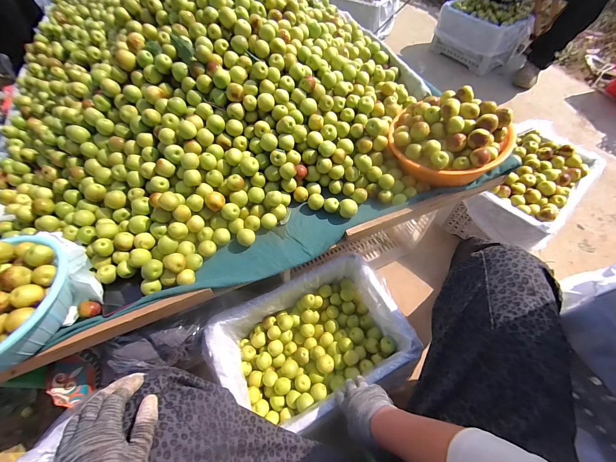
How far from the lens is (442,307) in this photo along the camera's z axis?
0.54 m

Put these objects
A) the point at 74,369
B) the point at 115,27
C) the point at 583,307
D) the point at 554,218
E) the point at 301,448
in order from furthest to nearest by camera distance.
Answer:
the point at 554,218 → the point at 115,27 → the point at 74,369 → the point at 583,307 → the point at 301,448

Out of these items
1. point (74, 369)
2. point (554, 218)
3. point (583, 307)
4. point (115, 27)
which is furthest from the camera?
point (554, 218)

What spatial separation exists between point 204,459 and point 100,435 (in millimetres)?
118

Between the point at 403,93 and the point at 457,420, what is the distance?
0.79m

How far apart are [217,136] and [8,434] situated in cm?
95.3

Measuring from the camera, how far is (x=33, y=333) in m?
0.44

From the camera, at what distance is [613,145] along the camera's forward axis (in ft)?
4.39

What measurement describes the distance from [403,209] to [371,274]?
0.18m

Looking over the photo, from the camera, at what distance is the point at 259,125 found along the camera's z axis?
2.031ft

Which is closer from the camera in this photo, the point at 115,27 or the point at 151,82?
the point at 151,82

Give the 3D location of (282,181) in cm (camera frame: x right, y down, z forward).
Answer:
(-5.9, -11.6, 64.6)

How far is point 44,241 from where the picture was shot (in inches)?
21.29

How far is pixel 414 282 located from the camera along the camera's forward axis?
0.94m

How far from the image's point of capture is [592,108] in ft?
5.40

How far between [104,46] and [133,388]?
0.84 metres

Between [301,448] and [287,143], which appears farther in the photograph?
[287,143]

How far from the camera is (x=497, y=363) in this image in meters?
0.41

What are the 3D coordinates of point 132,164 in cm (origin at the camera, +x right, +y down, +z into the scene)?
(-38.5, -14.5, 60.1)

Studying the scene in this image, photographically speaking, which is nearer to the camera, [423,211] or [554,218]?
[423,211]

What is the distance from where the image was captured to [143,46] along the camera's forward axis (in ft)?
2.05

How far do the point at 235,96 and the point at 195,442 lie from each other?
2.019 ft

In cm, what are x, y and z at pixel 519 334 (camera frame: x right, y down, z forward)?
(31.2, 15.2, 40.5)
